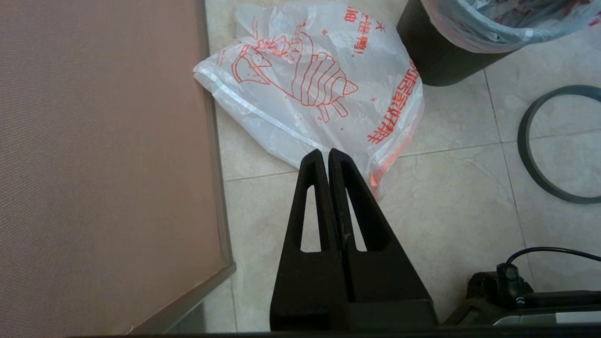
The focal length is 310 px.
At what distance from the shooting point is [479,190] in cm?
66.5

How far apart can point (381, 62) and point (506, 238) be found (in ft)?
1.499

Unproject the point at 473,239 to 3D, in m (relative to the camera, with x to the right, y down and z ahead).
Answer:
(0.368, 0.141, 0.652)

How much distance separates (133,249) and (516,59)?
2.776ft

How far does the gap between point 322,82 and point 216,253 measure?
39.1 cm

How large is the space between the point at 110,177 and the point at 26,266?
114 mm

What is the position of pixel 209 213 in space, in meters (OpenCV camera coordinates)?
(-0.168, 0.075, 0.566)

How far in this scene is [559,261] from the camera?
25.28 inches

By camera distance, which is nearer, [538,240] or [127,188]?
[127,188]

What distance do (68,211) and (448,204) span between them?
2.156 ft

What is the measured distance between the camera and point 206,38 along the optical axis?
2.360 ft

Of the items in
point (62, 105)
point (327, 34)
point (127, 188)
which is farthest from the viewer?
point (327, 34)

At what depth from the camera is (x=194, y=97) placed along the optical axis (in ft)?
1.898

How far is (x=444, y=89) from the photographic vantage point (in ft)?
2.298

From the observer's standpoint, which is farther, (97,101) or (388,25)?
(388,25)

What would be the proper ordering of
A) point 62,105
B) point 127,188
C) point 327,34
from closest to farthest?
point 62,105, point 127,188, point 327,34

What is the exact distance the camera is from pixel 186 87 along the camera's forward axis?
54.7 cm

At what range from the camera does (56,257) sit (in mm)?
252

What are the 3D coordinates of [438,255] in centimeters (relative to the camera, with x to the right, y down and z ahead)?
(29.2, 17.4, 65.0)

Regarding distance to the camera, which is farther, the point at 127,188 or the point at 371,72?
the point at 371,72

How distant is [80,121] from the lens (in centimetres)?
29.3

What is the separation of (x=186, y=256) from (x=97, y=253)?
0.174m

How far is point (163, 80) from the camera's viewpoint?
460 mm
